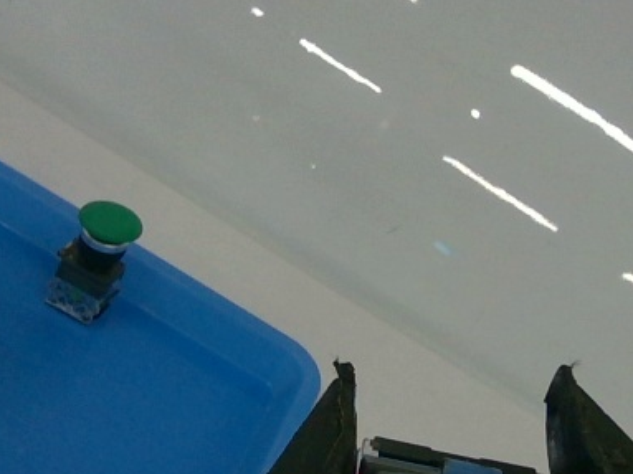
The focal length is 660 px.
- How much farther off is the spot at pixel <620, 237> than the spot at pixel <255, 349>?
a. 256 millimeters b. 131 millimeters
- b. 131 millimeters
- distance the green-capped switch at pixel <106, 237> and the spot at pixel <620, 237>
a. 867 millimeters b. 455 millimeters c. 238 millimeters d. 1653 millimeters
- b. 455 millimeters
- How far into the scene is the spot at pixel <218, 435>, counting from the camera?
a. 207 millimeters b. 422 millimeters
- b. 422 millimeters
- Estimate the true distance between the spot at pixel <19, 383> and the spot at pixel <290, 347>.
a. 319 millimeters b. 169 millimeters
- b. 169 millimeters
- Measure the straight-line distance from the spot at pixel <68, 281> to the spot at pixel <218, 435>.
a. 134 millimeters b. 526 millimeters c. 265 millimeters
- a. 134 millimeters
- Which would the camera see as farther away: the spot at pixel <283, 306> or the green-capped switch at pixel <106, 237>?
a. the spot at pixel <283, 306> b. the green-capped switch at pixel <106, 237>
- a. the spot at pixel <283, 306>
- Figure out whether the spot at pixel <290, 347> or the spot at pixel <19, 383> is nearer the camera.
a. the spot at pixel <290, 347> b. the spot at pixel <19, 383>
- b. the spot at pixel <19, 383>
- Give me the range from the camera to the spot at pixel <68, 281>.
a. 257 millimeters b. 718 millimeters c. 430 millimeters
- c. 430 millimeters
